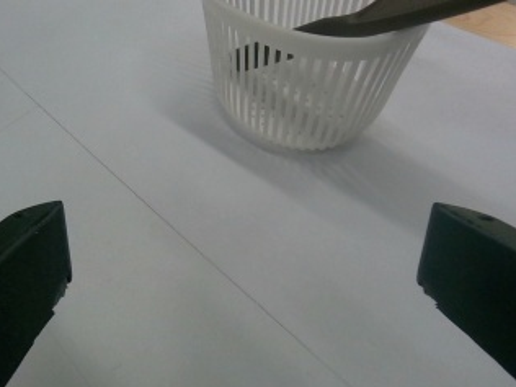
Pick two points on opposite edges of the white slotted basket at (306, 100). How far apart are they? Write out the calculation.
True size ≈ 11.5 cm
Edges: (213, 75), (399, 75)
Apparent size = 399 - 213 = 186 px
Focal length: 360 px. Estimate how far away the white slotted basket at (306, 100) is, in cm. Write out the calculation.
Distance = focal length · true size / apparent size = 360 · 11.5 / 186 = 22.3 cm
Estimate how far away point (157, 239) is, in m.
0.224
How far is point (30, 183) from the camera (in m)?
0.255
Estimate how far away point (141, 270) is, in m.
0.214
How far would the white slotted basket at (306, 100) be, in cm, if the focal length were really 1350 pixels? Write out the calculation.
Distance = focal length · true size / apparent size = 1350 · 11.5 / 186 = 83.5 cm
